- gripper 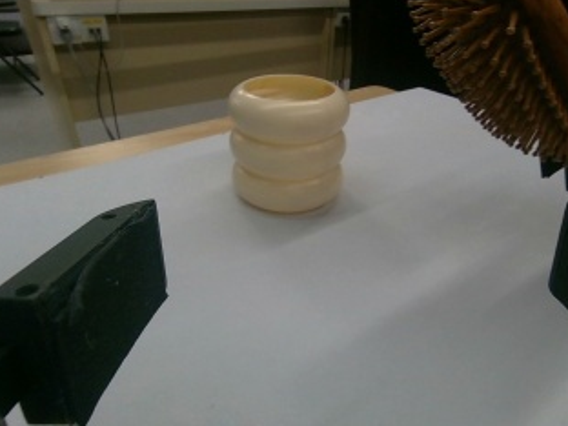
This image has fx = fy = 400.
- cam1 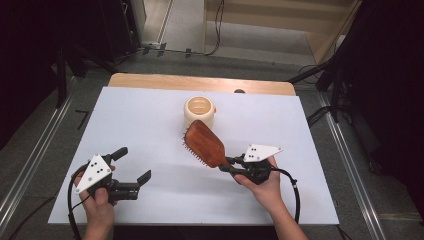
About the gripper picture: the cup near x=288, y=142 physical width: 0.097 metres.
